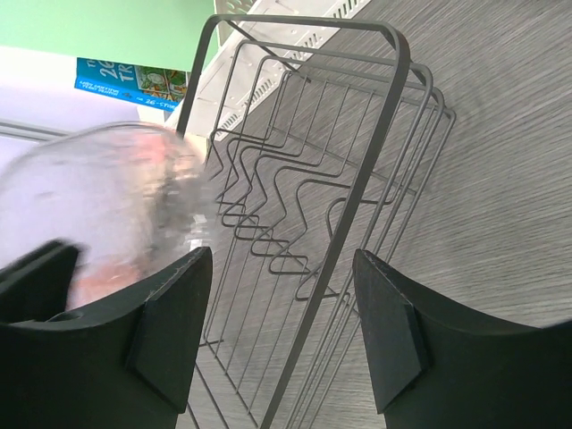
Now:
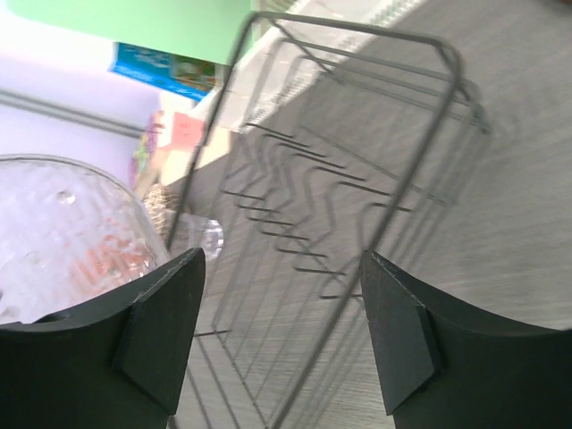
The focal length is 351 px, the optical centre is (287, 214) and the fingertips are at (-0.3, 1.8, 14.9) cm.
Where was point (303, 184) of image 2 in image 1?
[277, 186]
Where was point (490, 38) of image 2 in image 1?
[447, 22]
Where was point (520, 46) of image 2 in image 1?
[478, 26]
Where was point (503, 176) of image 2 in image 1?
[472, 159]
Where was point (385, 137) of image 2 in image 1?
[355, 131]
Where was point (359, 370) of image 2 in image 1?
[349, 370]
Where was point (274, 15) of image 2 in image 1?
[236, 17]
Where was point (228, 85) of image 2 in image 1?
[197, 92]
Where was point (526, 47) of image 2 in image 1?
[484, 27]
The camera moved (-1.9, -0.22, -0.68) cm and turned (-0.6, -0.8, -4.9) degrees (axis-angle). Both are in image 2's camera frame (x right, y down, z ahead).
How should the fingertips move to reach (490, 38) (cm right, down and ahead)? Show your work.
Same point in image 1: (447, 22)
Lens distortion: small
Without the rotation = (447, 22) rotated by (0.6, 0.8, 4.9) degrees = (470, 31)
Shift in x = 470 − 490 = -20 px
Pixels from centre = 470 − 287 = 183 px
Depth = (focal length × move right − pixels from centre × move ahead) / shift = (351 × (-1.9) − 183 × (-0.68)) / (-20) = (-666.9 − (-124.44)) / (-20) = -542.46 / (-20) = 27.1 cm
Right of the camera ≈ 15.9 cm
Down from the camera ≈ -13.7 cm
From the fingertips = (right, down, depth) − fingertips = (15.9, -13.7, 27.1) − (-0.3, 1.8, 14.9) = (16.2, -15.5, 12.2) cm
Between the fingers? no
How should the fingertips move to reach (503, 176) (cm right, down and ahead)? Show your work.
Same point in image 1: (472, 159)
Lens distortion: small, but the parallax is too slight for a reliable depth
Depth by eye ≈ 24.7 cm
Right of the camera ≈ 15.4 cm
Down from the camera ≈ -2.7 cm
From the fingertips = (right, down, depth) − fingertips = (15.4, -2.7, 24.7) − (-0.3, 1.8, 14.9) = (15.7, -4.5, 9.8) cm
Between the fingers? no
